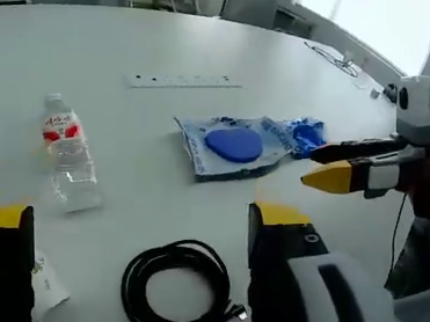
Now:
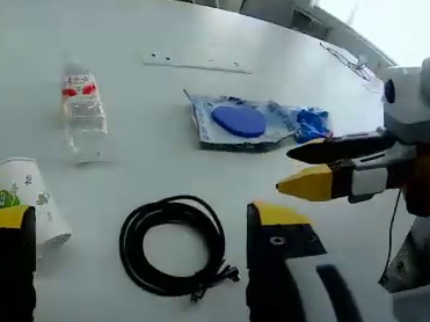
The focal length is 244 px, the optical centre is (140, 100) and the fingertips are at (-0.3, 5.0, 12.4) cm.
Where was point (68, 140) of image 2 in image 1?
[55, 188]
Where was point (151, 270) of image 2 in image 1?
[155, 317]
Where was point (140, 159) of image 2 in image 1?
[135, 201]
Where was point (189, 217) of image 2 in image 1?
[193, 260]
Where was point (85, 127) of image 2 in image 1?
[72, 174]
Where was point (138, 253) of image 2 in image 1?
[141, 300]
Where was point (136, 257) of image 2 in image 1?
[139, 304]
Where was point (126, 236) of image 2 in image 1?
[128, 284]
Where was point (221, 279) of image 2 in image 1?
[229, 319]
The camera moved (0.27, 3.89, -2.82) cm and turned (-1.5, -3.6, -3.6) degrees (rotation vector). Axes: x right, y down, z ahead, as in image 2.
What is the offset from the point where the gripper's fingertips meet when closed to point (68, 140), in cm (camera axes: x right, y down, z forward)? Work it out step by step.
Same point in image 1: (55, 188)
Lens distortion: too large to triangulate
Estimated depth ≈ 28.2 cm
Right of the camera ≈ -8.7 cm
Down from the camera ≈ 4.9 cm
Offset = (right, down, depth) - fingertips = (-8.7, 4.9, 28.2) - (-0.3, 5.0, 12.4) = (-8.4, -0.1, 15.8) cm
Between the fingers? no
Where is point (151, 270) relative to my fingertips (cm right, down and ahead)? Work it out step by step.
Same point in image 1: (155, 317)
Lens distortion: too large to triangulate
Estimated depth ≈ 18.9 cm
Right of the camera ≈ 1.0 cm
Down from the camera ≈ 16.0 cm
Offset = (right, down, depth) - fingertips = (1.0, 16.0, 18.9) - (-0.3, 5.0, 12.4) = (1.3, 11.0, 6.5) cm
Between the fingers? no
